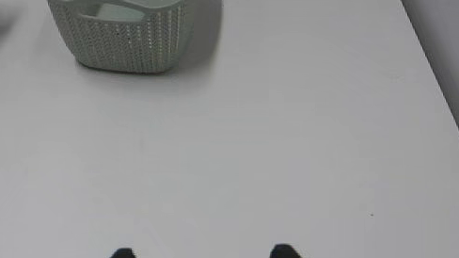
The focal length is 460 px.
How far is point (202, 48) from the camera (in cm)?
54.3
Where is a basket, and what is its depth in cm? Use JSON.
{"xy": [119, 24], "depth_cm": 44.9}
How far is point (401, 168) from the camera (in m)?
0.440
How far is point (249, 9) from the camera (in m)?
0.592
